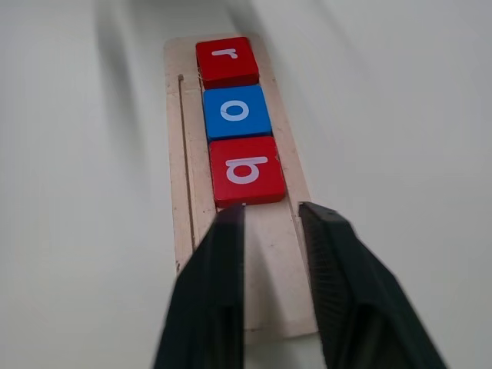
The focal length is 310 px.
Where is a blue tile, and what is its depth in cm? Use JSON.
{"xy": [236, 113], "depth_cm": 15.2}
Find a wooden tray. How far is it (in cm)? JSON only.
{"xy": [279, 311], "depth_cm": 12.0}
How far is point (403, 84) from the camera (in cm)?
17.8
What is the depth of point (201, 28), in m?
0.20
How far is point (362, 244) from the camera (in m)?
0.07
